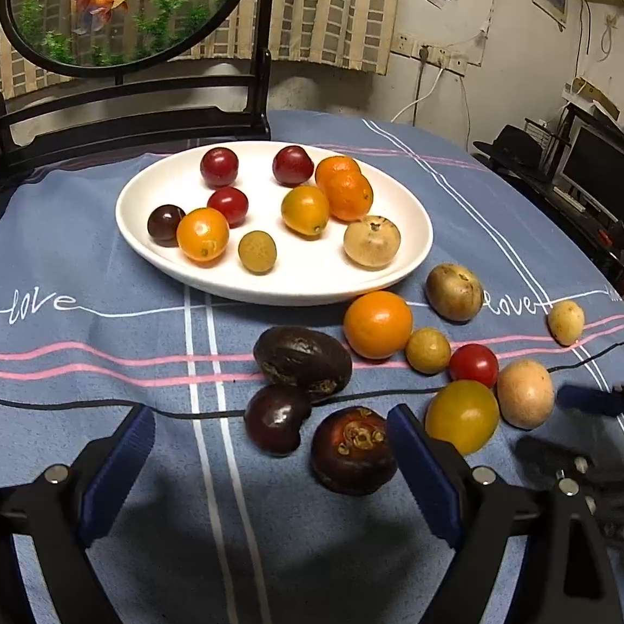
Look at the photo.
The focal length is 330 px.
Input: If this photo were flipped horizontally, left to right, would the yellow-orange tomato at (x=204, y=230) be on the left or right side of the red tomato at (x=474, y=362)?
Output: right
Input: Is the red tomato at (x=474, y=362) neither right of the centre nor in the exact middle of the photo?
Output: no
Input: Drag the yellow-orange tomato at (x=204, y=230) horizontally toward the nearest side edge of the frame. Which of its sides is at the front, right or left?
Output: left
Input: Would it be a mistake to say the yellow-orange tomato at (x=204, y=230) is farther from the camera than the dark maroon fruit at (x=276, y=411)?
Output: no
